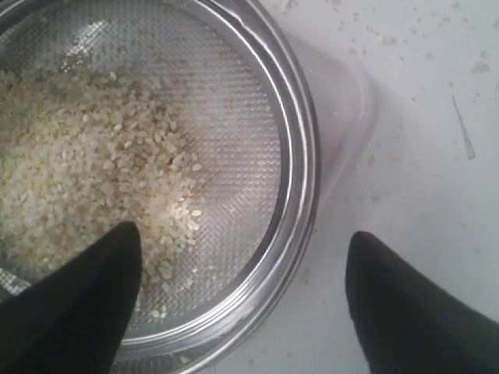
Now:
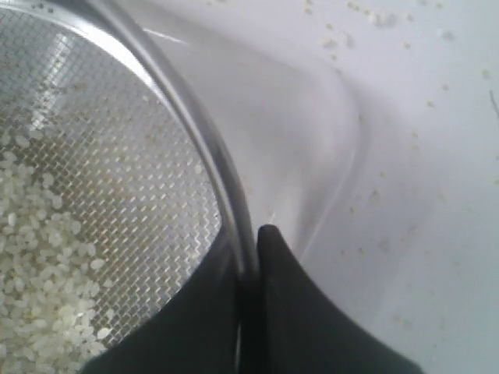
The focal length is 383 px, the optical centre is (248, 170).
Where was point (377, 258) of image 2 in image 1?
[368, 201]
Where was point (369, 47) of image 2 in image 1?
[377, 56]
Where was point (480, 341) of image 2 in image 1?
[433, 268]
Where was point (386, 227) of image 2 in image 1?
[376, 180]
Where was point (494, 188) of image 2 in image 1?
[450, 160]
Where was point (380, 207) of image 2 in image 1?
[374, 165]
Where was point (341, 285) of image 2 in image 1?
[341, 218]
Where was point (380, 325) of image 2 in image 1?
hidden
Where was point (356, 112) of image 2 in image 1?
[364, 98]
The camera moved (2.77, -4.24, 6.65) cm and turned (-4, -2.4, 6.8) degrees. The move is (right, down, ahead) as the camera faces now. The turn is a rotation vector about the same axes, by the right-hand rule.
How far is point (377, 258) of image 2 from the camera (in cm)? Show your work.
Same point in image 1: (368, 201)
Lens distortion: small
Without the rotation = (368, 201) rotated by (4, 2.4, -6.8) degrees = (387, 159)
Disparity in y = 159 - 258 = -99 px
Pixels from centre = 159 - 170 = -11 px
Depth = (focal length × move down - pixels from centre × move ahead) / disparity = (383 × (-4.24) - (-11) × 6.65) / (-99) = (-1623.92 - (-73.15)) / (-99) = -1550.77 / (-99) = 15.7 cm
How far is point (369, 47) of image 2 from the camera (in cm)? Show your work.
Same point in image 1: (377, 56)
Lens distortion: small
Without the rotation = (377, 56) rotated by (4, 2.4, -6.8) degrees = (382, 8)
Disparity in y = 8 - 47 = -39 px
Pixels from centre = 8 - 170 = -162 px
Depth = (focal length × move down - pixels from centre × move ahead) / disparity = (383 × (-4.24) - (-162) × 6.65) / (-39) = (-1623.92 - (-1077.3)) / (-39) = -546.62 / (-39) = 14.0 cm
